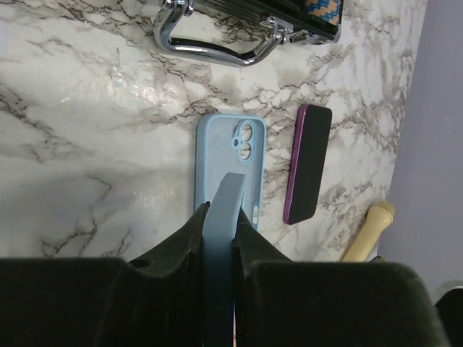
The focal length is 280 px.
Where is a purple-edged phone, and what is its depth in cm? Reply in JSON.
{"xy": [307, 163], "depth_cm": 34.3}
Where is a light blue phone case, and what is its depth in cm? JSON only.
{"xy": [217, 159], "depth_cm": 23.9}
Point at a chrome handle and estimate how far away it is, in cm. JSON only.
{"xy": [217, 50], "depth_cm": 20.7}
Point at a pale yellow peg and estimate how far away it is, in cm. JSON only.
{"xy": [369, 231], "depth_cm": 55.1}
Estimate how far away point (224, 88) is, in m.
0.234
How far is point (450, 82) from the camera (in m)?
0.635
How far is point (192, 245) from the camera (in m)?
0.092
